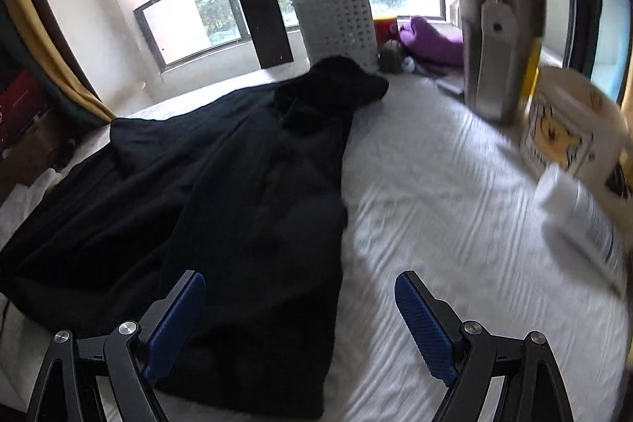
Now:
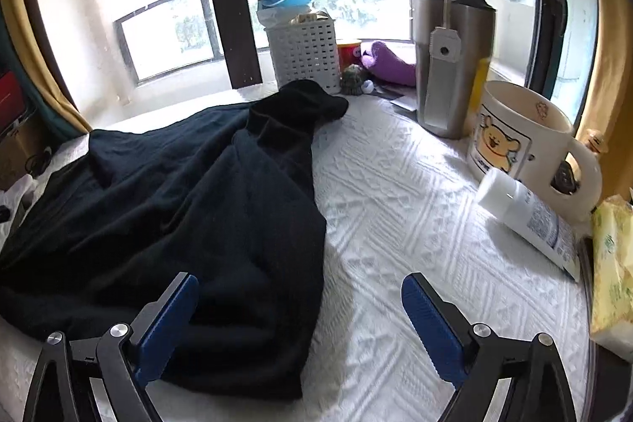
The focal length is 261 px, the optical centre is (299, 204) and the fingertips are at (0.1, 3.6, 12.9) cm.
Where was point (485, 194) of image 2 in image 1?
[546, 196]
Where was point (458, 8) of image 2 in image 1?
out of view
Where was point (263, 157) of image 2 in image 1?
[289, 143]
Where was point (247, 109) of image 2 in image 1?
[277, 92]
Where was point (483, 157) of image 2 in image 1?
[540, 151]
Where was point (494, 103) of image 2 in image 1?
[553, 91]
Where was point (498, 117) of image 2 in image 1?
[558, 107]
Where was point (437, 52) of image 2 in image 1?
[489, 29]
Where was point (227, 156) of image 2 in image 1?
[250, 143]
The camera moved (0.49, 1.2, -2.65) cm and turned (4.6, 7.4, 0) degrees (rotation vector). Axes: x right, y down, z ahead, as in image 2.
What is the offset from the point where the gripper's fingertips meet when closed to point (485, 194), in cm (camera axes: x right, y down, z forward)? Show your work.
In image 1: (546, 196)
Lens distortion: significant, but it mostly cancels in the depth
Corrected for the turn = (546, 196) rotated by (-4.6, -7.4, 0) degrees = (489, 217)
Parallax in y = 217 - 194 = 23 px
Pixels from centre = 217 - 204 = 13 px
Depth = (focal length · move down - pixels from centre · move ahead) / parallax = (261 · 1.2 - 13 · (-2.65)) / 23 = (313.2 - (-34.45)) / 23 = 347.65 / 23 = 15.1 cm
Right of the camera ≈ 13.2 cm
Down from the camera ≈ -0.7 cm
From the fingertips = (right, down, depth) - fingertips = (13.2, -0.7, 15.1) - (0.1, 3.6, 12.9) = (13.1, -4.3, 2.2) cm
Between the fingers? no
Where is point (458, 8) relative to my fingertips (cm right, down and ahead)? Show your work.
In image 1: out of view, so can't triangulate
Depth ≈ 13.9 cm
Right of the camera ≈ 13.3 cm
Down from the camera ≈ -16.4 cm
From the fingertips = (right, down, depth) - fingertips = (13.3, -16.4, 13.9) - (0.1, 3.6, 12.9) = (13.2, -20.0, 1.0) cm
Between the fingers? no
